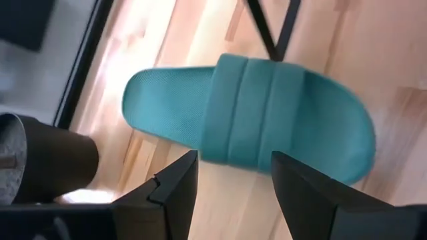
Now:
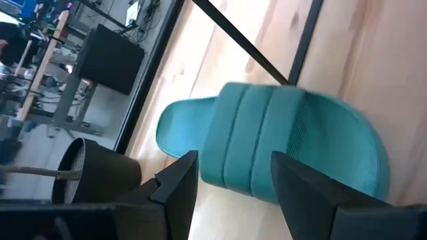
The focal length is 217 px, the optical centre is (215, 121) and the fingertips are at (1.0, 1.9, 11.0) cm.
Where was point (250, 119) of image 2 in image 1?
[253, 98]
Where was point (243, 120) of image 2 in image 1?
[246, 99]
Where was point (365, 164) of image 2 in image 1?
[358, 137]
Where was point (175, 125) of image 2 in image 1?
[145, 98]
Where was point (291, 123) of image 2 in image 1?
[295, 102]
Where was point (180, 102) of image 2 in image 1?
[150, 71]
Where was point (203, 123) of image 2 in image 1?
[184, 96]
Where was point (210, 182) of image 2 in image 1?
[208, 160]
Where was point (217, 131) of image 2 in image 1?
[217, 109]
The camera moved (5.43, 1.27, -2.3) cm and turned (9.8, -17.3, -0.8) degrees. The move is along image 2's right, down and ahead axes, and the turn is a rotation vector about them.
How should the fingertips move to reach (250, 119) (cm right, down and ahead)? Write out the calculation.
Same point in image 1: (253, 98)
Lens distortion: small
Corrected for the turn = (253, 98) rotated by (-9.8, 17.3, 0.8) degrees = (327, 136)
Disparity in x = 327 − 250 = 77 px
Pixels from centre = 327 − 215 = 112 px
Depth = (focal length × move right − pixels from centre × move ahead) ÷ disparity = (217 × 5.43 − 112 × (-2.3)) ÷ 77 = (1178.31 − (-257.6)) ÷ 77 = 1435.91 ÷ 77 = 18.6 cm
Right of the camera = (x − centre x) × depth ÷ focal length = (250 − 215) × 18.6 ÷ 217 = 3.0 cm
Down from the camera = (y − centre y) × depth ÷ focal length = (119 − 121) × 18.6 ÷ 217 = -0.2 cm
From the fingertips = (right, down, depth) − fingertips = (3.0, -0.2, 18.6) − (1.0, 1.9, 11.0) = (2.0, -2.1, 7.6) cm
Would closing now pinch that exact spot? no
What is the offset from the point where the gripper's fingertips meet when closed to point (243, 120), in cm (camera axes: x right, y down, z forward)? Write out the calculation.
Same point in image 1: (246, 99)
Lens distortion: small
Corrected for the turn = (246, 99) rotated by (-9.8, 17.3, 0.8) degrees = (318, 137)
Disparity in x = 318 − 243 = 75 px
Pixels from centre = 318 − 215 = 103 px
Depth = (focal length × move right − pixels from centre × move ahead) ÷ disparity = (217 × 5.43 − 103 × (-2.3)) ÷ 75 = (1178.31 − (-236.9)) ÷ 75 = 1415.21 ÷ 75 = 18.9 cm
Right of the camera = (x − centre x) × depth ÷ focal length = (243 − 215) × 18.9 ÷ 217 = 2.4 cm
Down from the camera = (y − centre y) × depth ÷ focal length = (120 − 121) × 18.9 ÷ 217 = -0.1 cm
From the fingertips = (right, down, depth) − fingertips = (2.4, -0.1, 18.9) − (1.0, 1.9, 11.0) = (1.4, -2.0, 7.9) cm
Would closing now pinch that exact spot? no
